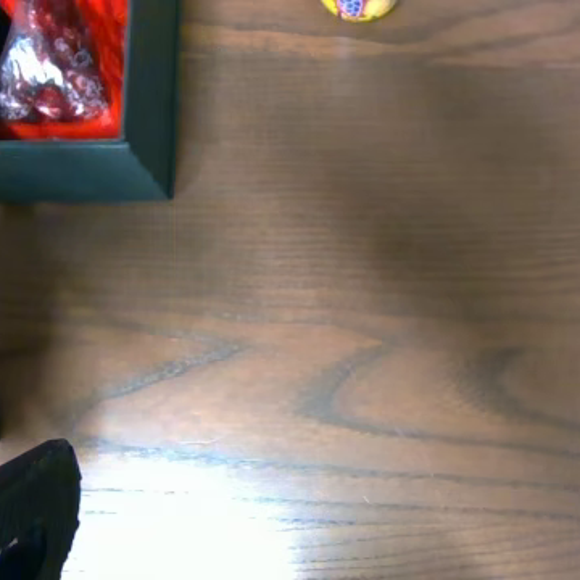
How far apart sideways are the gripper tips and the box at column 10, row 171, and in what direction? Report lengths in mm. 158 millimeters left.
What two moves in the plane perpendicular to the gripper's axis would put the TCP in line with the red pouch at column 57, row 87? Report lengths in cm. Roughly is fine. 14 centimeters left, 5 centimeters up.
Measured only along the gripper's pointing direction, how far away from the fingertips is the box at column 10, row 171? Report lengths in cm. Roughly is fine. 19 centimeters.
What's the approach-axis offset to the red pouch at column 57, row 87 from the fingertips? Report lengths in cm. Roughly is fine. 22 centimeters.
